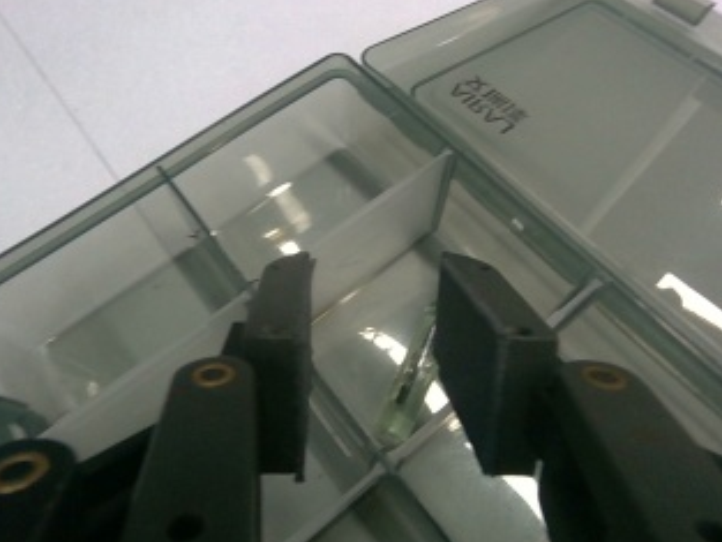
1. camera to point (109,296) distance pls
About 0.158 m
2. Figure out whether the divider at pixel (416,388) or point (637,104) is nearer the camera.
The divider at pixel (416,388)
3. What is the depth value of point (441,19)?
About 0.214 m
